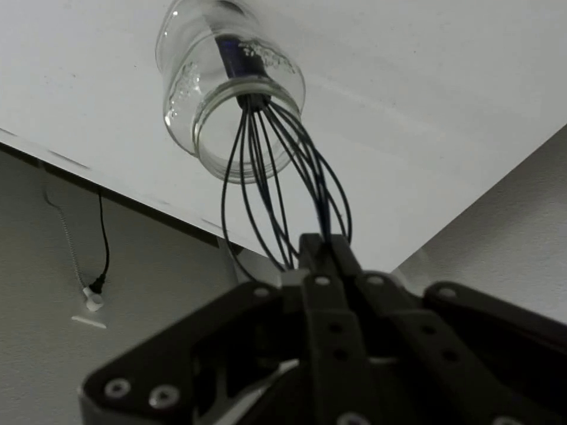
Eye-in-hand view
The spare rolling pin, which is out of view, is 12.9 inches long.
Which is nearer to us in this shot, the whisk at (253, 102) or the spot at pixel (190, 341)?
the spot at pixel (190, 341)
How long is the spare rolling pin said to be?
12.9 inches
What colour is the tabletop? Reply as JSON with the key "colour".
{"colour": "white"}
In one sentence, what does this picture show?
A robot gripper is at a whisk whose handle end is inside a clear glass jar on a white table, with cables on the floor beyond.
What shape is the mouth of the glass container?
The mouth of the glass container is round.
